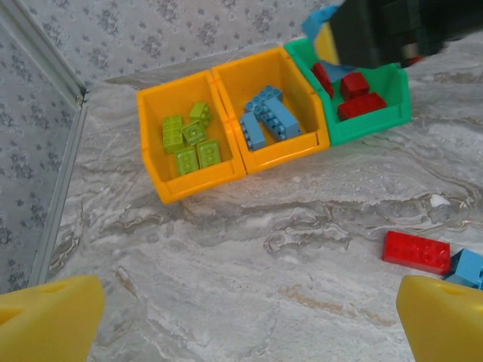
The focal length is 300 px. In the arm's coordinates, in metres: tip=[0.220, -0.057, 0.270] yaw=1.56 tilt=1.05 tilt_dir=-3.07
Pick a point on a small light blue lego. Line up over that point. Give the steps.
Small light blue lego: pixel (466, 263)
Going straight down, the gripper lands at: (286, 354)
Offset right in the picture ~ 0.188 m
Offset up in the picture ~ 0.076 m
Picture right, in the arm's axes = (cos(yaw), sin(yaw)) = (cos(1.56), sin(1.56)) = (0.011, 1.000)
Picture up, in the arm's axes = (-sin(yaw), cos(yaw)) = (-1.000, 0.011)
Move = offset right * picture right + offset up * picture up = 0.188 * (0.011, 1.000) + 0.076 * (-1.000, 0.011) = (-0.074, 0.189) m
Target = tip + move = (0.220, -0.057) + (-0.074, 0.189) = (0.146, 0.132) m
Length of the move = sqrt((-0.074)**2 + 0.189**2) = 0.203 m
Lined up before moving (within 0.02 m)? 0.203 >= 0.02, so no
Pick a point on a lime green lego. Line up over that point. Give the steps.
Lime green lego: pixel (208, 150)
Going straight down, the gripper lands at: (286, 354)
Offset right in the picture ~ -0.098 m
Offset up in the picture ~ 0.272 m
Picture right, in the arm's axes = (cos(yaw), sin(yaw)) = (cos(1.56), sin(1.56)) = (0.011, 1.000)
Picture up, in the arm's axes = (-sin(yaw), cos(yaw)) = (-1.000, 0.011)
Move = offset right * picture right + offset up * picture up = -0.098 * (0.011, 1.000) + 0.272 * (-1.000, 0.011) = (-0.273, -0.095) m
Target = tip + move = (0.220, -0.057) + (-0.273, -0.095) = (-0.053, -0.152) m
Length of the move = sqrt((-0.273)**2 + (-0.095)**2) = 0.289 m
Lined up before moving (within 0.02 m)? 0.289 >= 0.02, so no
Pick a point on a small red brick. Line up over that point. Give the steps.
Small red brick: pixel (355, 86)
Going straight down, the gripper lands at: (286, 354)
Offset right in the picture ~ 0.132 m
Offset up in the picture ~ 0.353 m
Picture right, in the arm's axes = (cos(yaw), sin(yaw)) = (cos(1.56), sin(1.56)) = (0.011, 1.000)
Picture up, in the arm's axes = (-sin(yaw), cos(yaw)) = (-1.000, 0.011)
Move = offset right * picture right + offset up * picture up = 0.132 * (0.011, 1.000) + 0.353 * (-1.000, 0.011) = (-0.352, 0.136) m
Target = tip + move = (0.220, -0.057) + (-0.352, 0.136) = (-0.132, 0.079) m
Length of the move = sqrt((-0.352)**2 + 0.136**2) = 0.377 m
Lined up before moving (within 0.02 m)? 0.377 >= 0.02, so no
